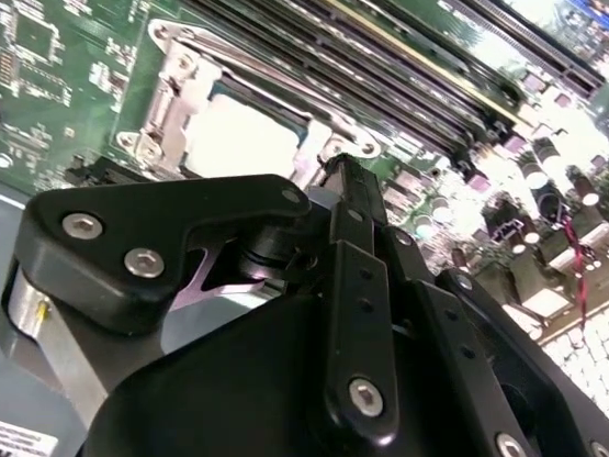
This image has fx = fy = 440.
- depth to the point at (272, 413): 2.6 inches
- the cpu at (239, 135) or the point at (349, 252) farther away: The cpu at (239, 135)
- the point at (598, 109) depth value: 6.5 inches
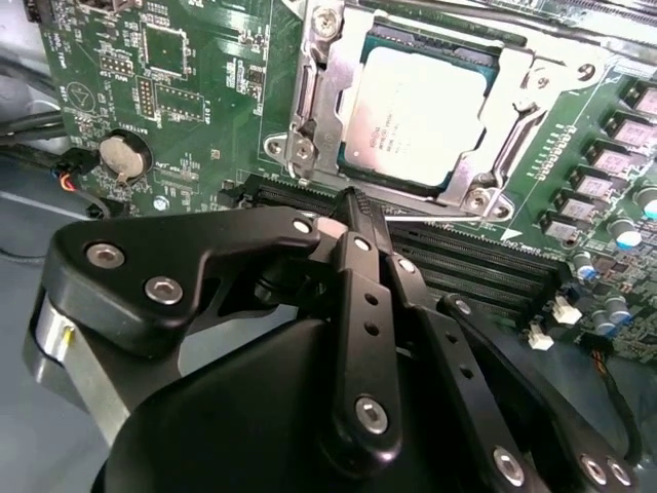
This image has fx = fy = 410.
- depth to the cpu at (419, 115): 5.4 inches
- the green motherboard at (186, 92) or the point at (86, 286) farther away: The green motherboard at (186, 92)
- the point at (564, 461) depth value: 3.2 inches
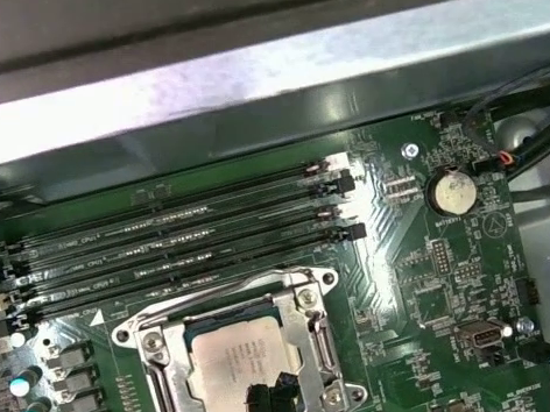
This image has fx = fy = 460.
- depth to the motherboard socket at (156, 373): 7.7 inches
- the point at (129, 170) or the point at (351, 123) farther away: The point at (351, 123)
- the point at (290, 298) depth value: 8.0 inches
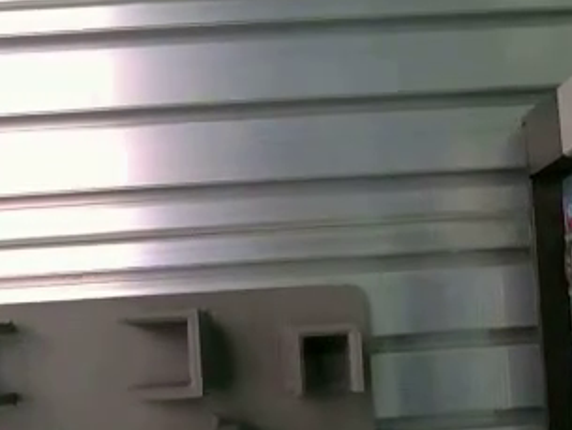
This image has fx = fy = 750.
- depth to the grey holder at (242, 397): 13.7 inches
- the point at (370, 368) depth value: 14.0 inches
